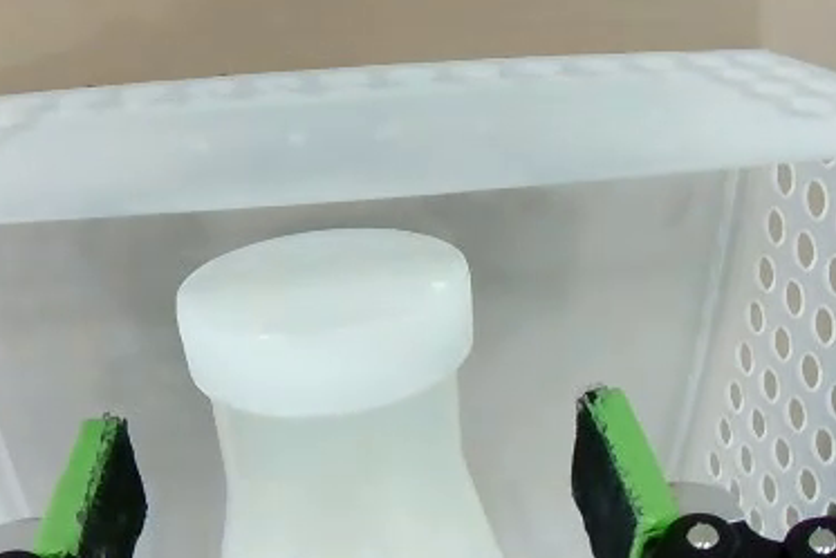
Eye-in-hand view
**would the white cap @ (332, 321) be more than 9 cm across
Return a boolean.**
false

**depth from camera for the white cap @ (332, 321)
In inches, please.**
5.0 in

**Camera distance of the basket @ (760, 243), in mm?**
168 mm

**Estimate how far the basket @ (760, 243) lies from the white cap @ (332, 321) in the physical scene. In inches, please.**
4.3 in

